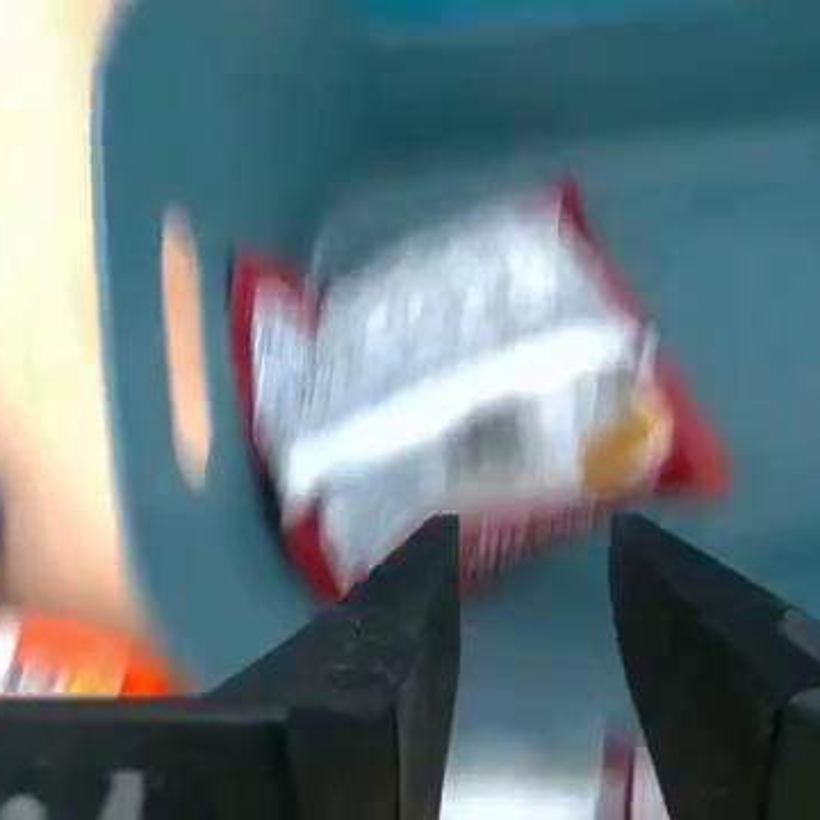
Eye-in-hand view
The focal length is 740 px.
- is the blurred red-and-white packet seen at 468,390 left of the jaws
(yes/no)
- Yes
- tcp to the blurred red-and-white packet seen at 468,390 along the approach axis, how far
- Close to 10.5 centimetres.
